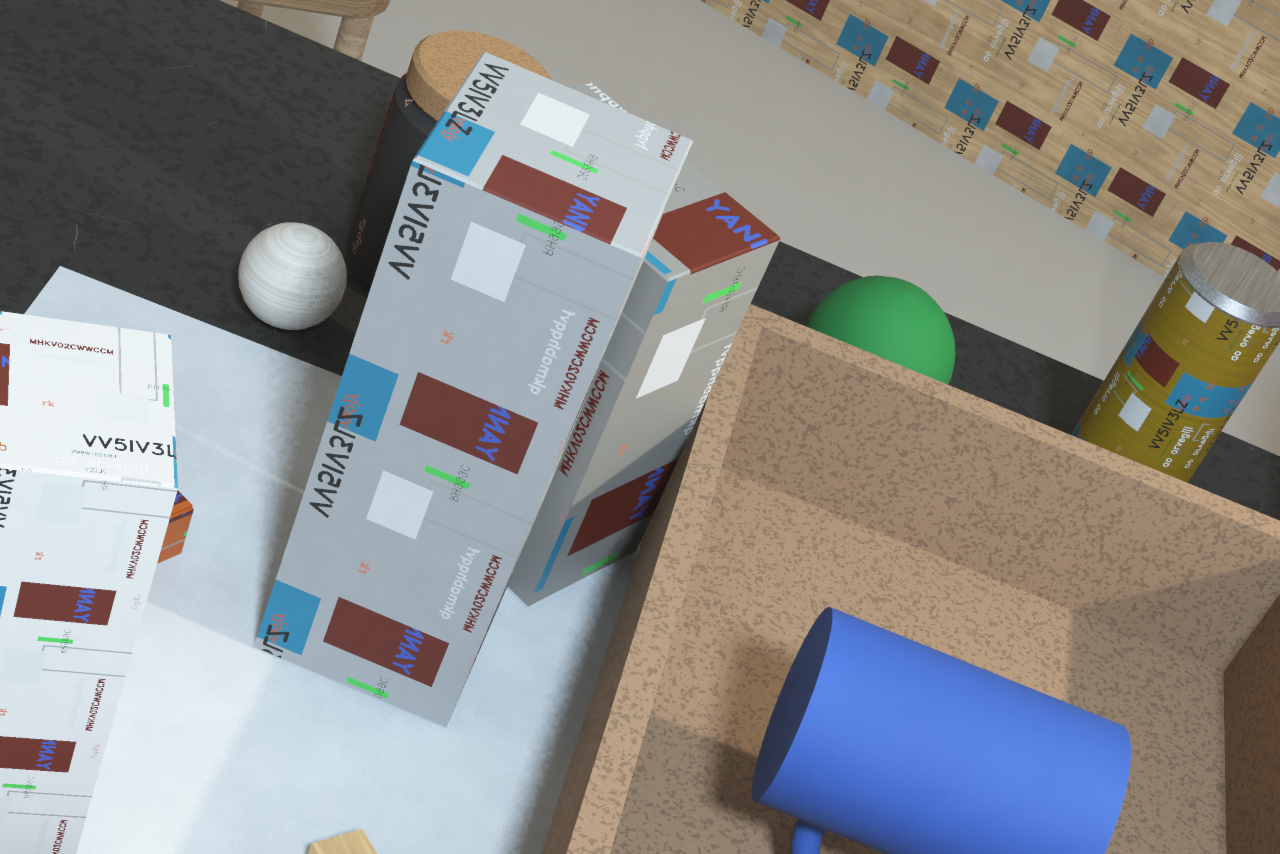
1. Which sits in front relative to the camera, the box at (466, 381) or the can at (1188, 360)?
box
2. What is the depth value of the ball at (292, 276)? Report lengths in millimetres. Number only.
872
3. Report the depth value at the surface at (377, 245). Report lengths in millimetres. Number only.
922
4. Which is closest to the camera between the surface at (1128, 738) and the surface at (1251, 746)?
surface at (1128, 738)
